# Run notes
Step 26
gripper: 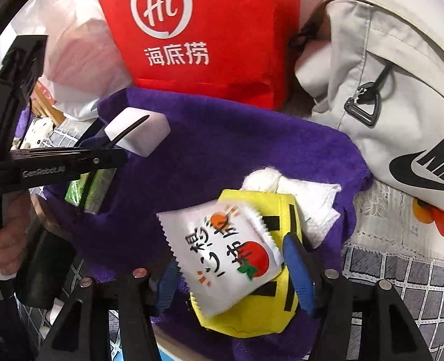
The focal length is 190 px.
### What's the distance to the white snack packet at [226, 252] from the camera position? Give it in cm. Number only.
10.7

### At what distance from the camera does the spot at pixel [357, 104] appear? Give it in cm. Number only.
12.9

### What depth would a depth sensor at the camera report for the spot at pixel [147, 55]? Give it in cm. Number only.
19.6

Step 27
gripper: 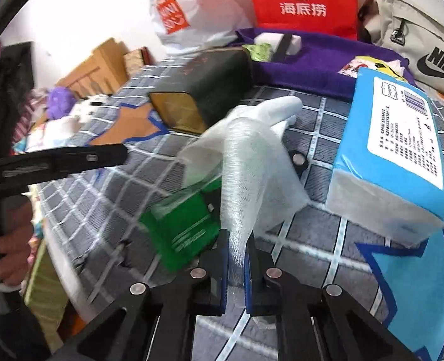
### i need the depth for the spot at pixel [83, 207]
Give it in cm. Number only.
20.8

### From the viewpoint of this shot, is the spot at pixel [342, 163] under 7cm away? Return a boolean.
false

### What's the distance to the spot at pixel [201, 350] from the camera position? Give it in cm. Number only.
9.7

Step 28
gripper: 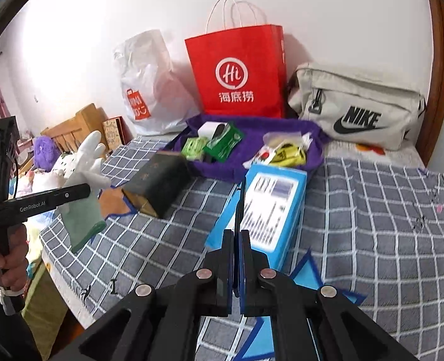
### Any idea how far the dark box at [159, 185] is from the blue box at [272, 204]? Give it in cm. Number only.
19.1

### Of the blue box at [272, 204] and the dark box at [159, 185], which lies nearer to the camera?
blue box

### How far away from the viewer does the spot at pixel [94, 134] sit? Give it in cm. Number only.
22.0

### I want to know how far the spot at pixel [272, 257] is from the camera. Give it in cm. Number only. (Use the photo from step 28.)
18.8

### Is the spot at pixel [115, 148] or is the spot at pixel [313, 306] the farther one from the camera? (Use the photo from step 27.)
spot at pixel [115, 148]

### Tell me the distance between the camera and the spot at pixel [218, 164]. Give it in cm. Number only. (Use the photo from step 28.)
35.9

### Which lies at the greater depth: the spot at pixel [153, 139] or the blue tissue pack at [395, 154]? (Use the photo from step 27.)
spot at pixel [153, 139]

